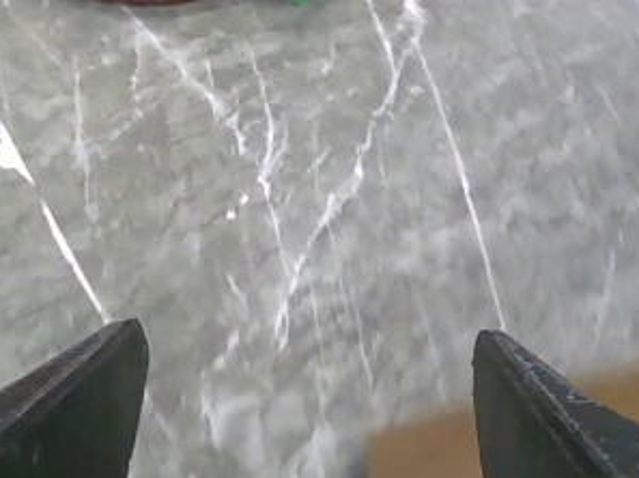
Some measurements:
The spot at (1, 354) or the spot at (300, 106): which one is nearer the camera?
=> spot at (1, 354)
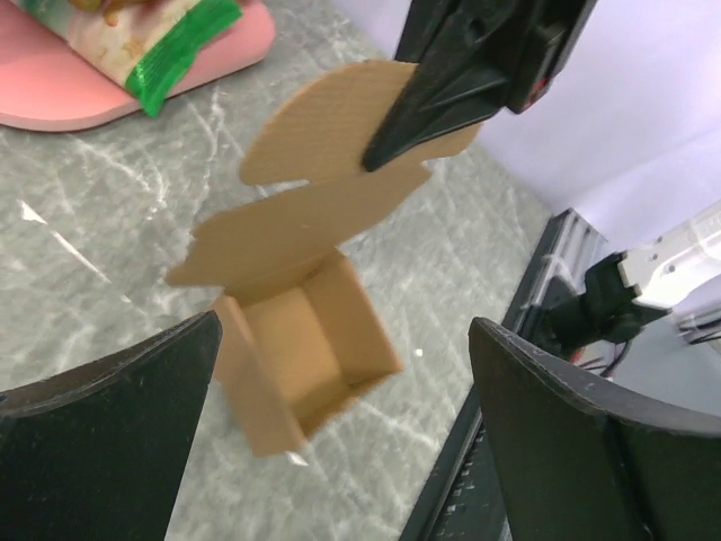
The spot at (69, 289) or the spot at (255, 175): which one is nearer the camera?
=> spot at (255, 175)
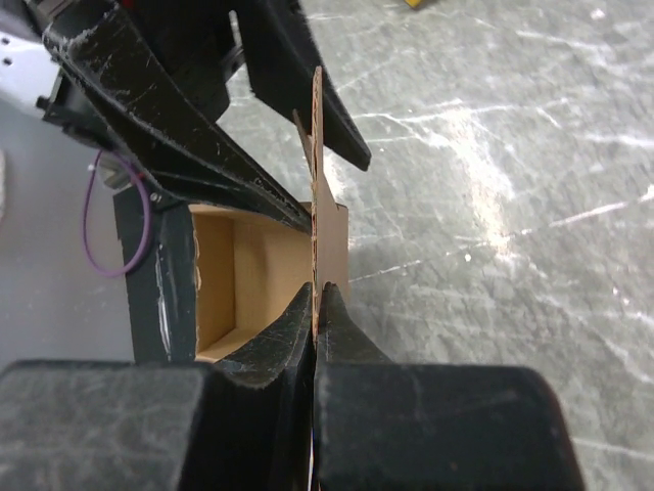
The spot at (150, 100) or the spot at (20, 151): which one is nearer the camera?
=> spot at (150, 100)
